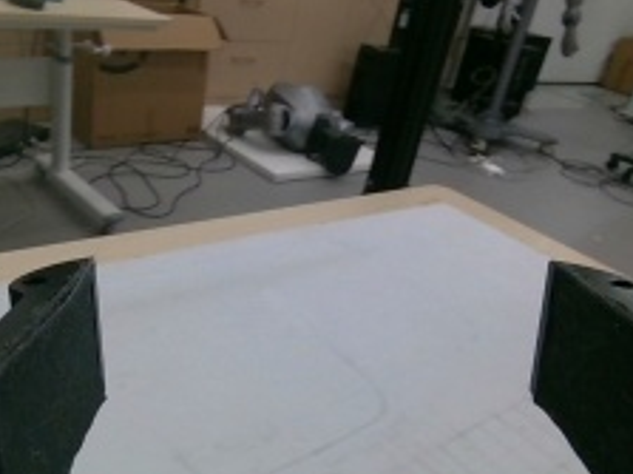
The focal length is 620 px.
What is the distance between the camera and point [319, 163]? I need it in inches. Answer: Approximately 104.2 in.
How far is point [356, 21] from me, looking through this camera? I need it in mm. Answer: Approximately 3455 mm.
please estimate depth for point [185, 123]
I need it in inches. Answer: Approximately 104.1 in.
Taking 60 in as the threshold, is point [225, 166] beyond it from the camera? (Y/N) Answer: Y.
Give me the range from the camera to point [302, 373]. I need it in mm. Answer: Approximately 403 mm.
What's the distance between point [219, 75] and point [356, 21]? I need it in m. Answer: Approximately 0.892 m.
